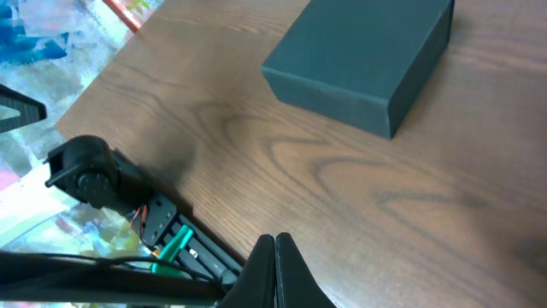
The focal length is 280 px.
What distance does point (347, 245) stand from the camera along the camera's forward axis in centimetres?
33.1

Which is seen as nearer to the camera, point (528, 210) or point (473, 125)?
point (528, 210)

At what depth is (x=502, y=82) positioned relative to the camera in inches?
13.59

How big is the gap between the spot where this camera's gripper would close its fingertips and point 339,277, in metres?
0.261

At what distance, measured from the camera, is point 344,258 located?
12.81 inches

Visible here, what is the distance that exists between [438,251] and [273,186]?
0.712ft

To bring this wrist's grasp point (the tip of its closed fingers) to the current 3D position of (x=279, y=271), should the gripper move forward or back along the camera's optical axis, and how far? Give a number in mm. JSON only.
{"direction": "back", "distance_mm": 25}

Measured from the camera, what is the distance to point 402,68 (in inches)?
12.50

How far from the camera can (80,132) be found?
72.5 centimetres

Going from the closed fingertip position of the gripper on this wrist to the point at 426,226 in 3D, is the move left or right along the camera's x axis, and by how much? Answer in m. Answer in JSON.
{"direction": "right", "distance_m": 0.173}

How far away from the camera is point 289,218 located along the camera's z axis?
37.6 cm

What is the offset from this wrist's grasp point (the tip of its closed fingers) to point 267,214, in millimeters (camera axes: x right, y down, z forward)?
(-4, 52, 298)

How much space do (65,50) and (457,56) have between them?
97.3cm

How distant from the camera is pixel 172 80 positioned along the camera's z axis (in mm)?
659

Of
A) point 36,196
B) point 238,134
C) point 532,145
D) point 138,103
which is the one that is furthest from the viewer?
point 138,103

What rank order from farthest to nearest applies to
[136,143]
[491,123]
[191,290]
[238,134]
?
1. [136,143]
2. [238,134]
3. [491,123]
4. [191,290]

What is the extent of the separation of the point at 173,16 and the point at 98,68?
299mm

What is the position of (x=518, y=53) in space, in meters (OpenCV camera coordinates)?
(0.319, -0.128, 0.354)

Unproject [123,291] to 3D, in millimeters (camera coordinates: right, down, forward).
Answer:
(-116, 109, 216)

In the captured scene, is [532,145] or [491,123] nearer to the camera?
[532,145]

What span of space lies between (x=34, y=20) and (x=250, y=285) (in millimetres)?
994

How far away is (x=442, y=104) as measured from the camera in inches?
14.29

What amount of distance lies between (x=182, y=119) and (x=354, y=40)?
14.49 inches

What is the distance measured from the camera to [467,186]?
0.308 m

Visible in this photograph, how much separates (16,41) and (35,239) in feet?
1.943

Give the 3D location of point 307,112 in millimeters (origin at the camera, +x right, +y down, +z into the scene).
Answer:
(59, -65, 449)

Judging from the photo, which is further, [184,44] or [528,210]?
[184,44]
